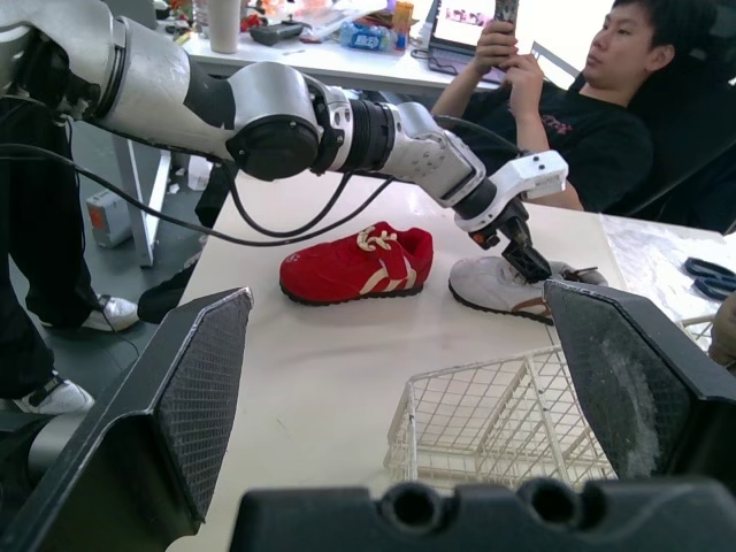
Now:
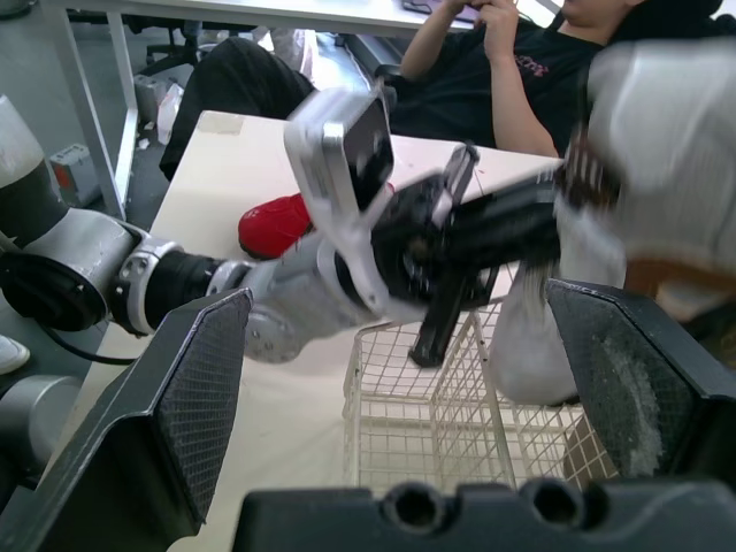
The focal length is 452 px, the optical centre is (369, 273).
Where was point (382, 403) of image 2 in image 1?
[426, 452]
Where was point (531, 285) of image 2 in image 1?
hidden
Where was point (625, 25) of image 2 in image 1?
[644, 88]
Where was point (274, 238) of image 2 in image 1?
[315, 282]
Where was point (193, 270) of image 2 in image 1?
hidden
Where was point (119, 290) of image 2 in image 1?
hidden
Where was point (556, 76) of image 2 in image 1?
[579, 134]
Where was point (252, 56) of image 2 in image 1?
hidden
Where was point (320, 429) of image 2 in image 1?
[363, 478]
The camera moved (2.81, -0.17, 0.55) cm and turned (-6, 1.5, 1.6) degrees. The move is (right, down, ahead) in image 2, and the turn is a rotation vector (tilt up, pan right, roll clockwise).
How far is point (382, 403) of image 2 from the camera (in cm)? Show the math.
Match in image 1: (426, 452)
Lens distortion: small
Without the rotation = (426, 452) rotated by (6, -1.5, -1.6) degrees = (416, 397)
Disparity in x = 416 - 382 = 34 px
Pixels from centre = 416 - 369 = 47 px
Depth = (focal length · move right - pixels from centre · move ahead) / disparity = (452 · 2.81 - 47 · 0.55) / 34 = (1270.12 - 25.85) / 34 = 1244.27 / 34 = 36.6 cm
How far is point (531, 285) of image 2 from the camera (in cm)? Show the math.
Match in image 1: hidden, so can't triangulate
Depth by eye ≈ 18.5 cm
